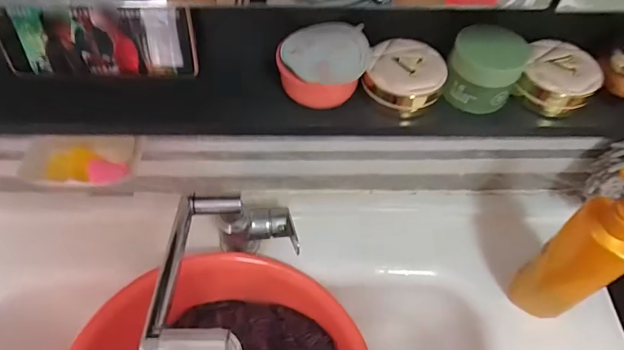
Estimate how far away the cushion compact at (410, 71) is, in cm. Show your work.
Opposite edges: (362, 77), (447, 77)
True size ~ 7.8 cm
Size in the image = 447 - 362 = 85 px
Focal length ~ 460 px
Depth = focal length * true size / size in the image = 460 * 7.8 / 85 = 42.2 cm
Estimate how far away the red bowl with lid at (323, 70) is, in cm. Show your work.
Opposite edges: (275, 56), (370, 56)
True size ~ 8.4 cm
Size in the image = 370 - 275 = 95 px
Depth = focal length * true size / size in the image = 460 * 8.4 / 95 = 40.7 cm
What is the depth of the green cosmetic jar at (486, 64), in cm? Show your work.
Opposite edges: (503, 27), (461, 111)
True size ~ 8.2 cm
Size in the image = sqrt((503 - 461)**2 + (111 - 27)**2) = 94 px
Depth = focal length * true size / size in the image = 460 * 8.2 / 94 = 40.1 cm
